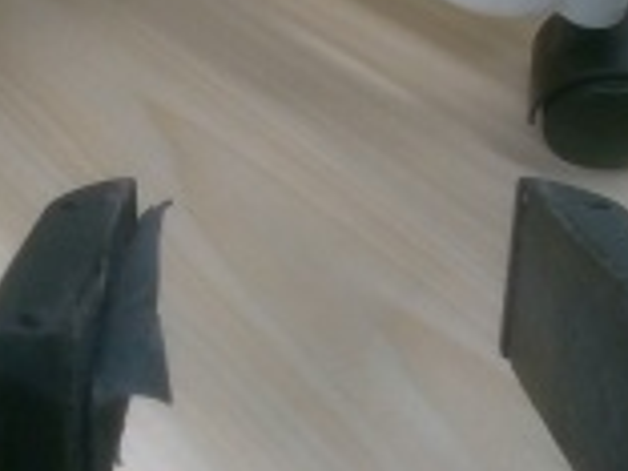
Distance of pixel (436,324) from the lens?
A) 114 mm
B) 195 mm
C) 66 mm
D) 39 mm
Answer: B)
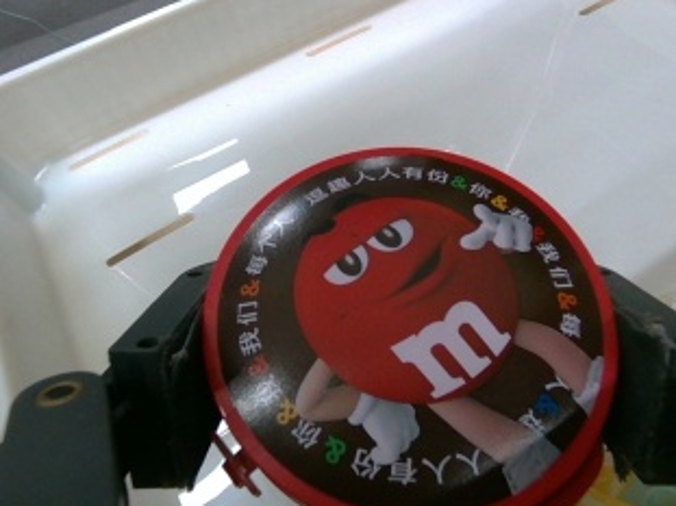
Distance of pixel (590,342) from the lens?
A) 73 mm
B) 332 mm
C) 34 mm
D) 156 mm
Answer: A)
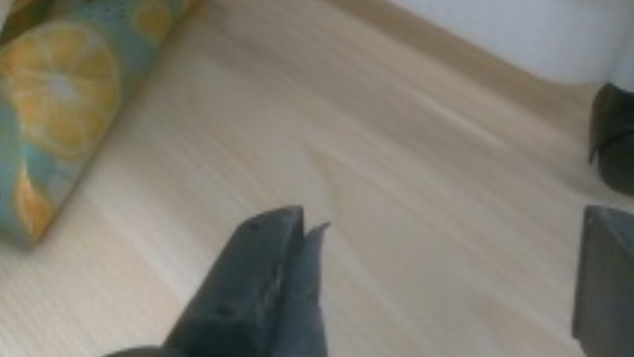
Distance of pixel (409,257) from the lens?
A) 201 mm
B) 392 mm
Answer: A)
